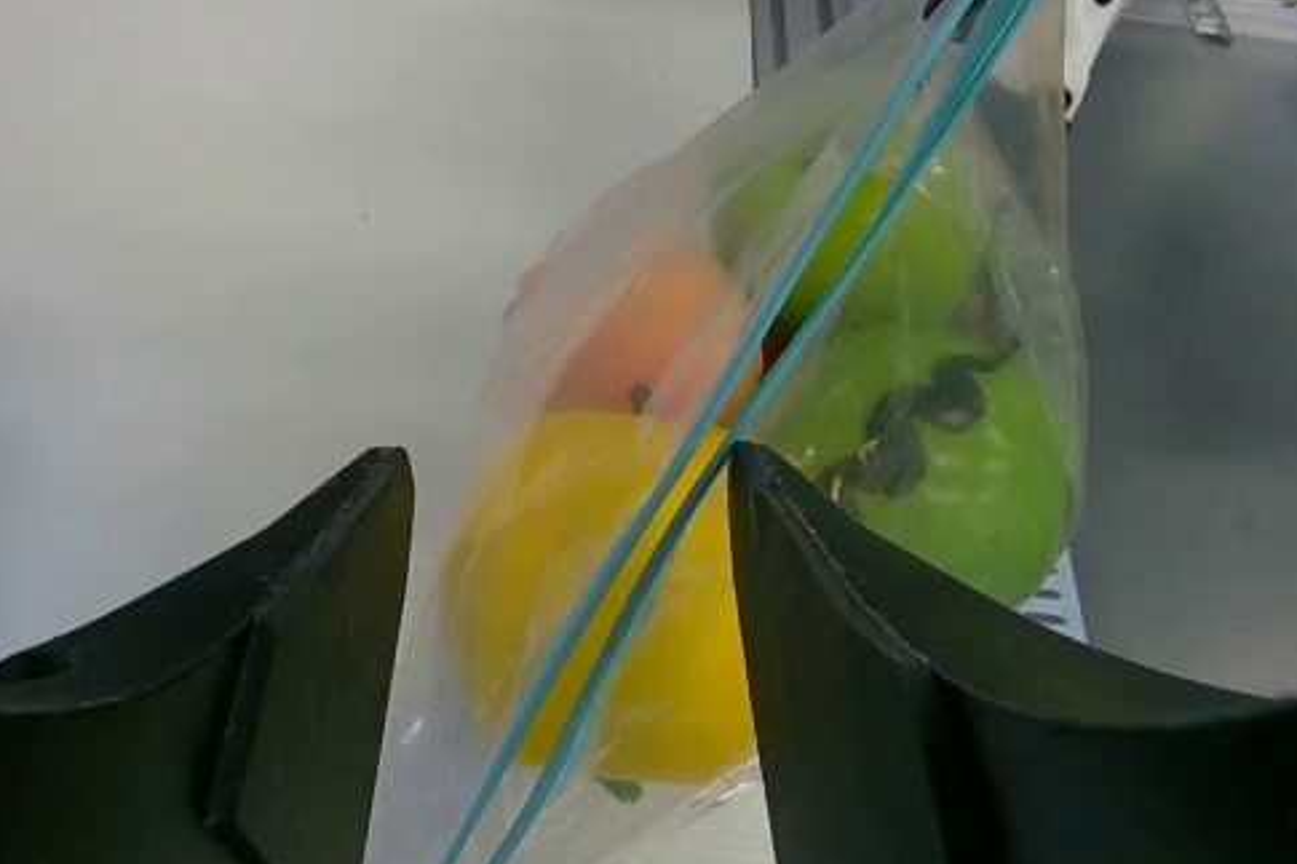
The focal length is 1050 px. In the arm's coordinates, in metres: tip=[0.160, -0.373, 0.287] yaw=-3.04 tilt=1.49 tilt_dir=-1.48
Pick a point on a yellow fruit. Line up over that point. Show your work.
Yellow fruit: at (560, 496)
Where the gripper would land: (545, 599)
Offset right in the picture: about 0.003 m
Offset up in the picture: about 0.017 m
Picture right, in the arm's axes = (cos(yaw), sin(yaw)) = (cos(-3.04), sin(-3.04)) = (-0.995, -0.101)
Picture up, in the arm's axes = (-sin(yaw), cos(yaw)) = (0.101, -0.995)
Move = offset right * picture right + offset up * picture up = 0.003 * (-0.995, -0.101) + 0.017 * (0.101, -0.995) = (-0.001, -0.017) m
Goal = tip + move = (0.160, -0.373) + (-0.001, -0.017) = (0.159, -0.390) m
Length of the move = sqrt((-0.001)^2 + (-0.017)^2) = 0.017 m
Lined up to begin with (within 0.02 m)? 0.017 < 0.02, so yes
